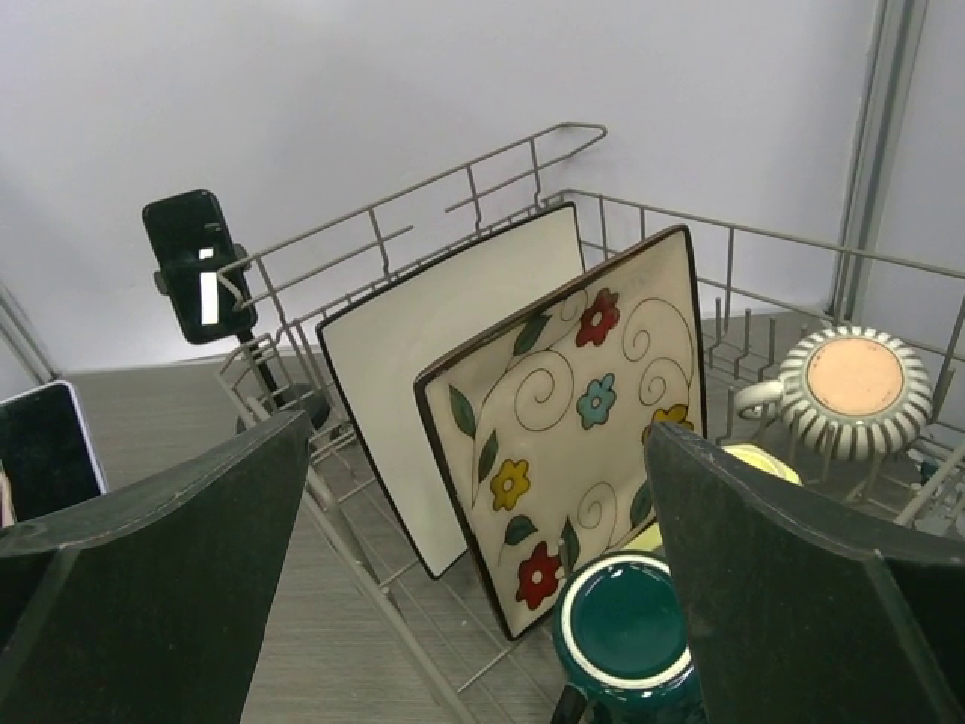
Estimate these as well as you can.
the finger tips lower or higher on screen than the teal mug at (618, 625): higher
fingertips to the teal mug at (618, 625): 8 inches
